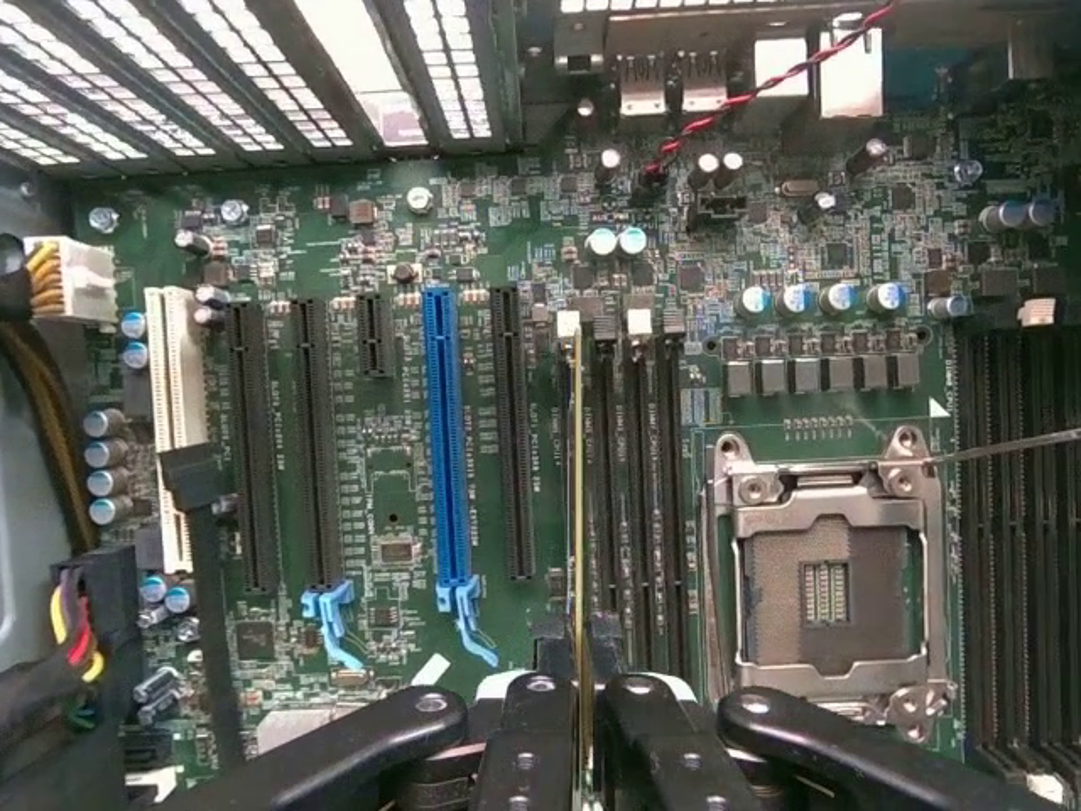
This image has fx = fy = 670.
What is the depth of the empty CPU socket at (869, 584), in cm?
21.4
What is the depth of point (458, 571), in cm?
20.1
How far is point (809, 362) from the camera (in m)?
0.202
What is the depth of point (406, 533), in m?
0.212
